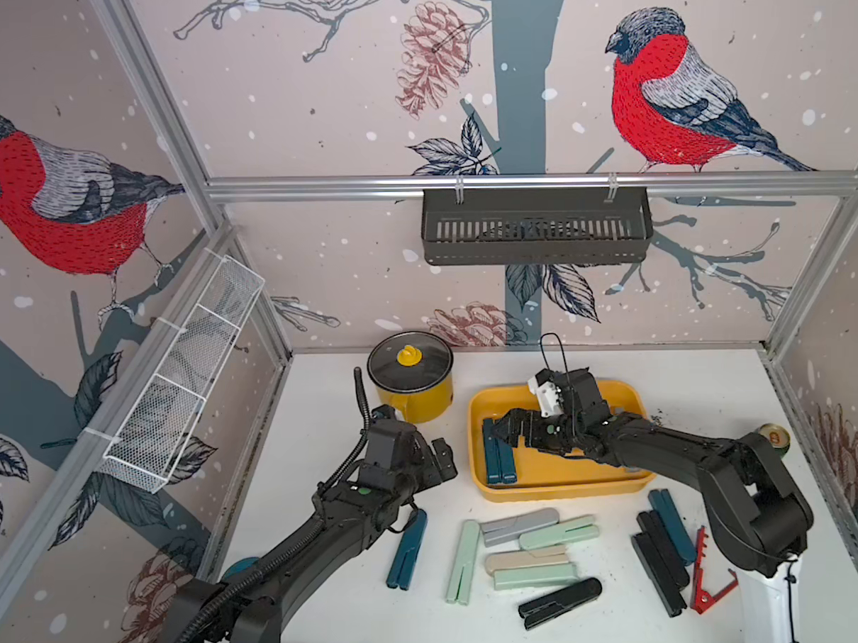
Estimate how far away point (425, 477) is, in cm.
80.3
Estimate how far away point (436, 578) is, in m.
0.883
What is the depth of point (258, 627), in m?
0.423
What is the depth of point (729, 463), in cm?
59.3
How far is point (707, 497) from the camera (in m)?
0.565
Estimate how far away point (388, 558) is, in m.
0.902
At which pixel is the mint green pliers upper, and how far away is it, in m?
(586, 526), 0.923 m
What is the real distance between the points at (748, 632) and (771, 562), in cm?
14.5
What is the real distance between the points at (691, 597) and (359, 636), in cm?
54.7
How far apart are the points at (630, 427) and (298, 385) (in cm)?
79.2
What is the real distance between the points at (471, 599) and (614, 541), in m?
0.273
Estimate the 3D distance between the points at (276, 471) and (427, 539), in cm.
35.4
